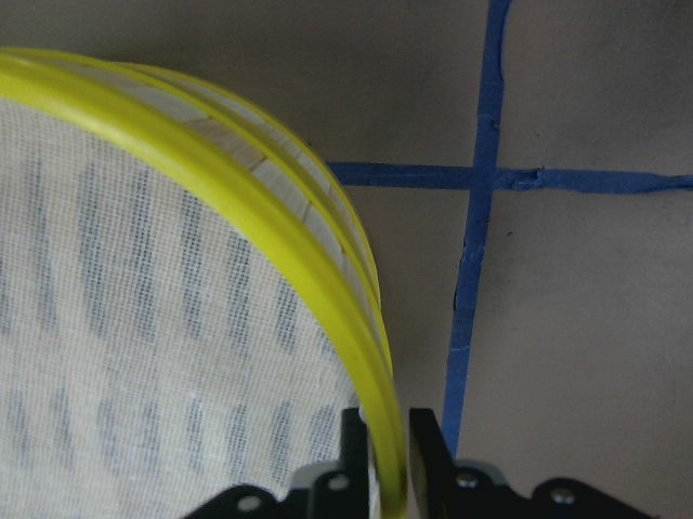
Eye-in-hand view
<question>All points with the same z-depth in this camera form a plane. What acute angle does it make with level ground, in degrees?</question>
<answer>approximately 19 degrees</answer>
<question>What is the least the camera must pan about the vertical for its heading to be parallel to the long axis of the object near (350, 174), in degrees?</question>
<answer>approximately 89 degrees</answer>
